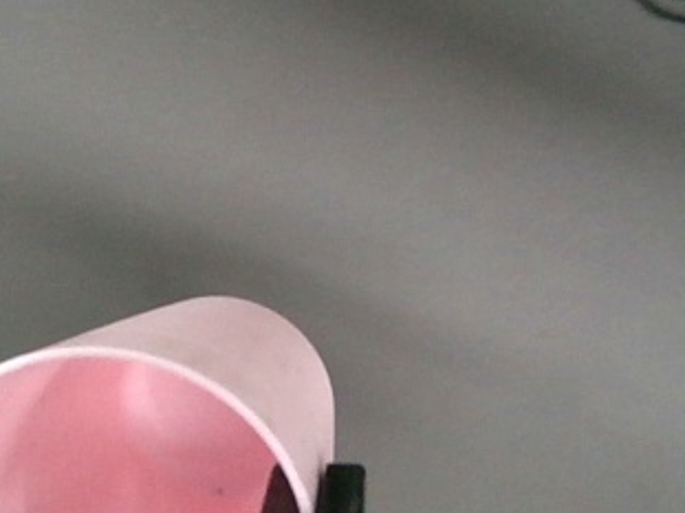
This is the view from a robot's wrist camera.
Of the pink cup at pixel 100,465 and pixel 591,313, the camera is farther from pixel 591,313.
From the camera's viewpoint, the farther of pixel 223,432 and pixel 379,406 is pixel 379,406.
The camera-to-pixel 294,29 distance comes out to 39cm.
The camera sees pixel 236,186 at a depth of 40cm.
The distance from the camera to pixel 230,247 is 41cm.
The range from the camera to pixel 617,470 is 42cm.
